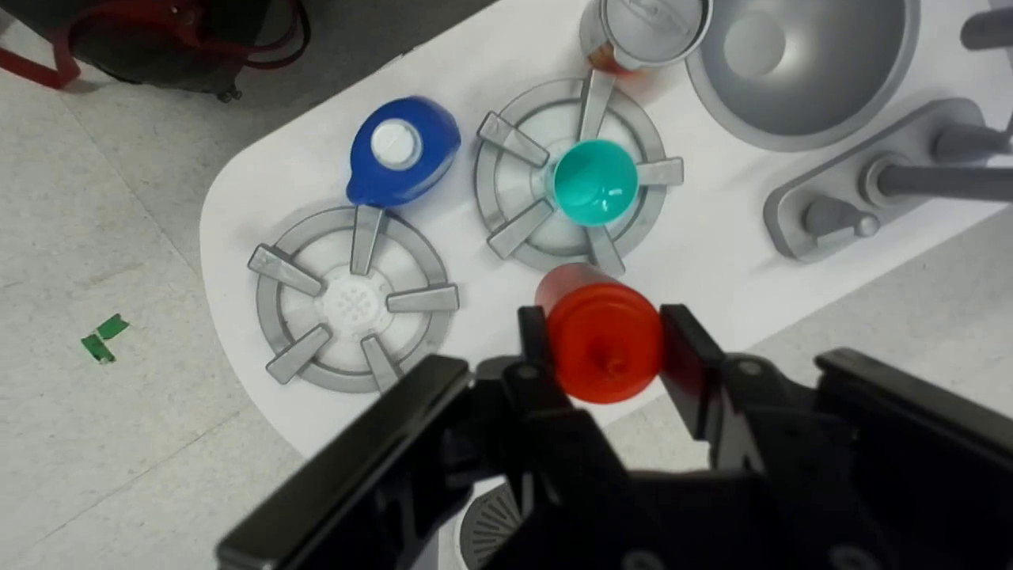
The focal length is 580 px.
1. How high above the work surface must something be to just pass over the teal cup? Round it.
Its top is 3 in up.
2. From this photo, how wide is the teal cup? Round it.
Just about 2 in.
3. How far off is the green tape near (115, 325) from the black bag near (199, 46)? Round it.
19 in or so.
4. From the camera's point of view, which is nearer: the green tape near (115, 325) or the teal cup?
The teal cup, I think.
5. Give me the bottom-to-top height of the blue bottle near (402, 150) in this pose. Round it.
I'd say 5 in.
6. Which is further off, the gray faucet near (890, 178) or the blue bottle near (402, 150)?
The gray faucet is deeper.
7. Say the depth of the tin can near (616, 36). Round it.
Roughly 13 in.
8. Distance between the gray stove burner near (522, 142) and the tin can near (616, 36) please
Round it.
I get 3 in.
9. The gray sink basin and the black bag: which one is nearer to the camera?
the gray sink basin
